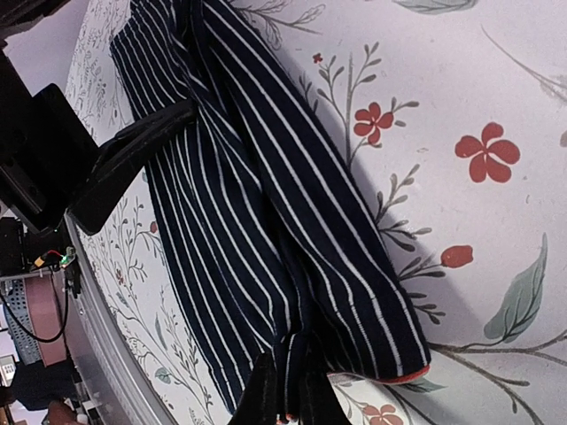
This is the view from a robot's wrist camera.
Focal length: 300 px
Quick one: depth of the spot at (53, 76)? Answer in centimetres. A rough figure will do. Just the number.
41
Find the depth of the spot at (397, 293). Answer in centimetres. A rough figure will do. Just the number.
8
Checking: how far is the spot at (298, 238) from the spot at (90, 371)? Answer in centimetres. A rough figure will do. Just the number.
59
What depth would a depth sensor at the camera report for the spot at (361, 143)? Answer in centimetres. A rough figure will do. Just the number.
9
